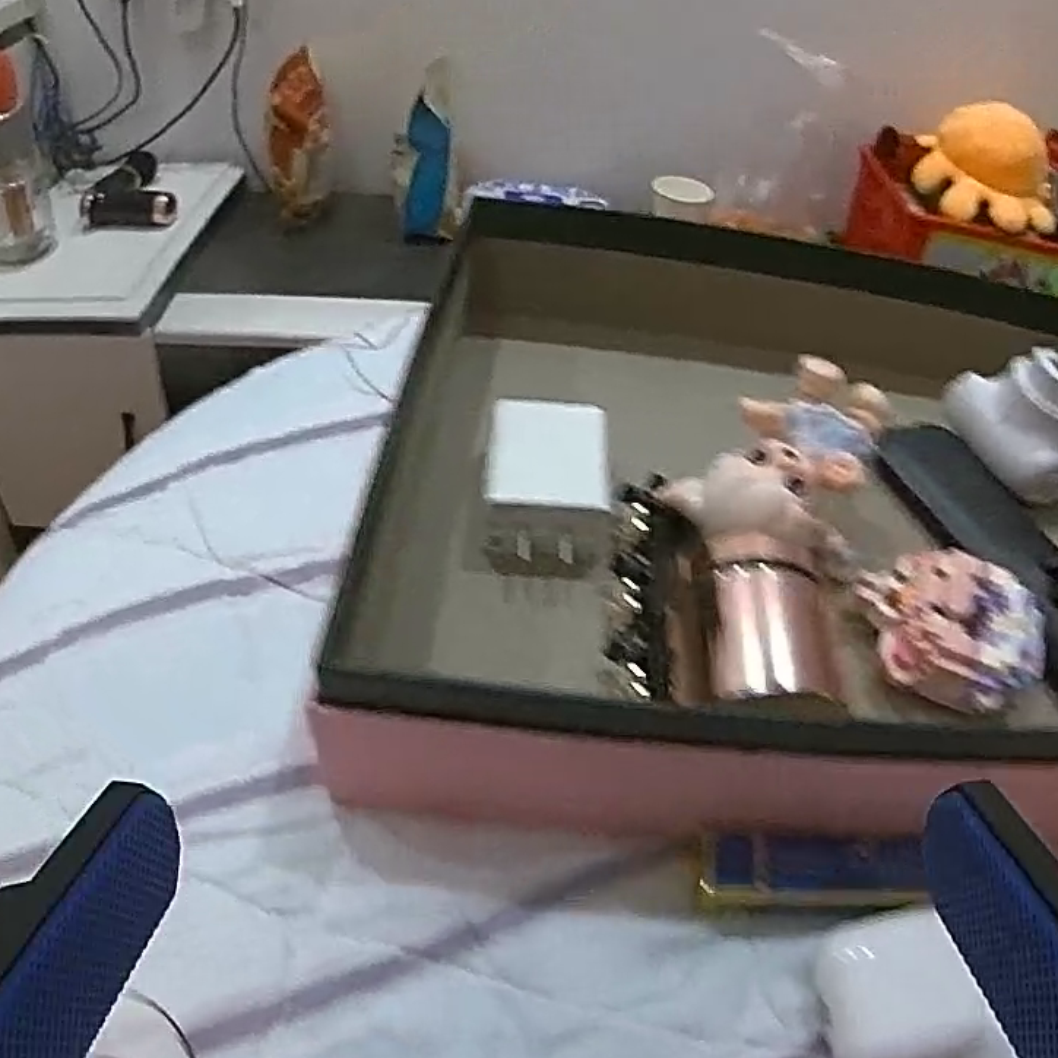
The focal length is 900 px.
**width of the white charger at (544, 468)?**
40 millimeters.

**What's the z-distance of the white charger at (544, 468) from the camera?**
285 millimeters.

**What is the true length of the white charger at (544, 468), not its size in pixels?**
59 millimeters.

